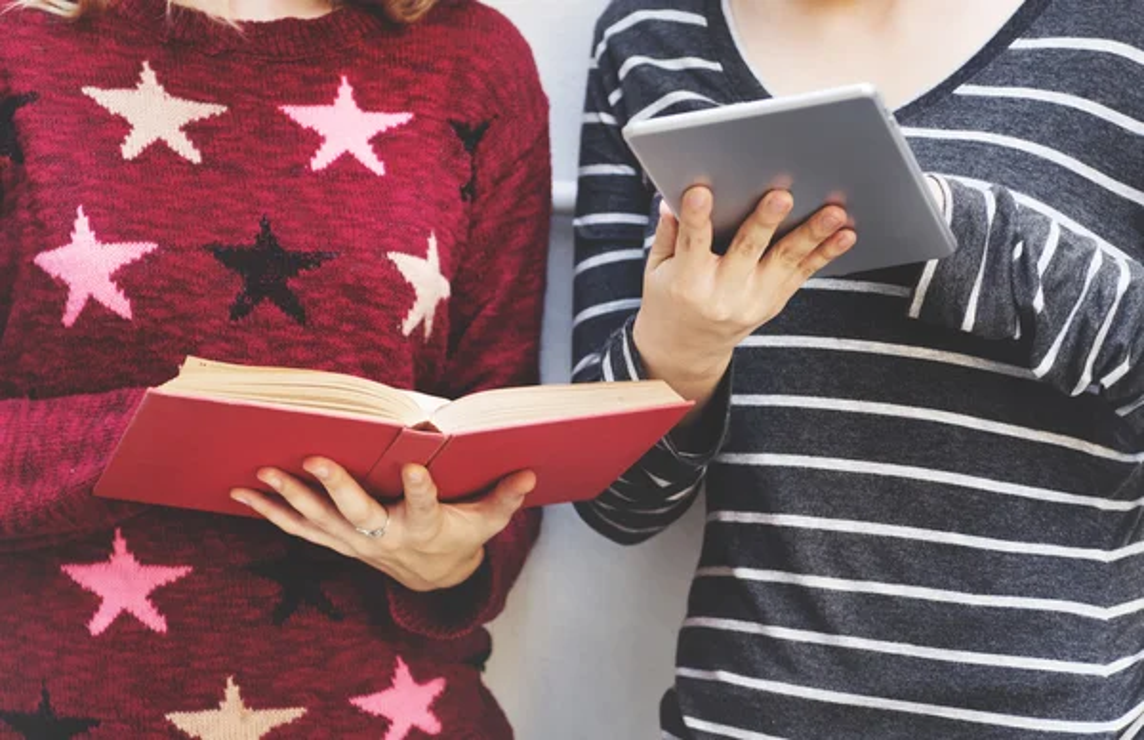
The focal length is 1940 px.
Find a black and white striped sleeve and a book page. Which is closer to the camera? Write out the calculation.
Black and white striped sleeve: at (614, 317), depth ≈ 131.2 cm
Book page: at (304, 391), depth ≈ 104.2 cm
Compare the depths: 104.2 < 131.2
Answer: book page
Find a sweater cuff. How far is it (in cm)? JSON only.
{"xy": [473, 590], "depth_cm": 129.8}
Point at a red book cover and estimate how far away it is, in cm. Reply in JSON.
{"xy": [365, 447], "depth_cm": 107.4}
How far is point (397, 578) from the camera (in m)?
1.258
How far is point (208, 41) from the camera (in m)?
1.273
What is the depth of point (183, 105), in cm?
127.0
